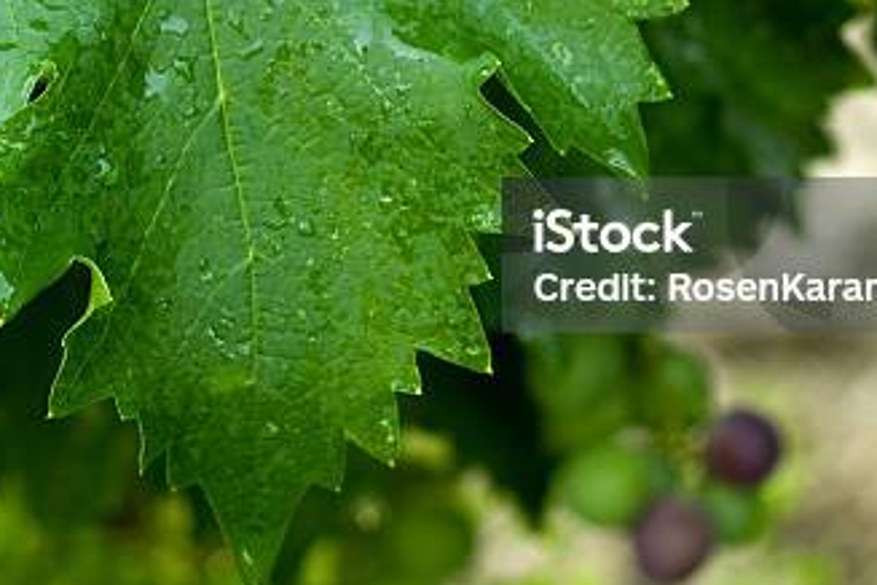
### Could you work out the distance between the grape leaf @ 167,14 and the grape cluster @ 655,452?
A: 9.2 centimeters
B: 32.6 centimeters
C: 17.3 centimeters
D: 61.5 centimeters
C

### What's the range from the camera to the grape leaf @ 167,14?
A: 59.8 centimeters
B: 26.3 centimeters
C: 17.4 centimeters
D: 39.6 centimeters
D

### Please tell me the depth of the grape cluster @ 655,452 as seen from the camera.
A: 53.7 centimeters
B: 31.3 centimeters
A

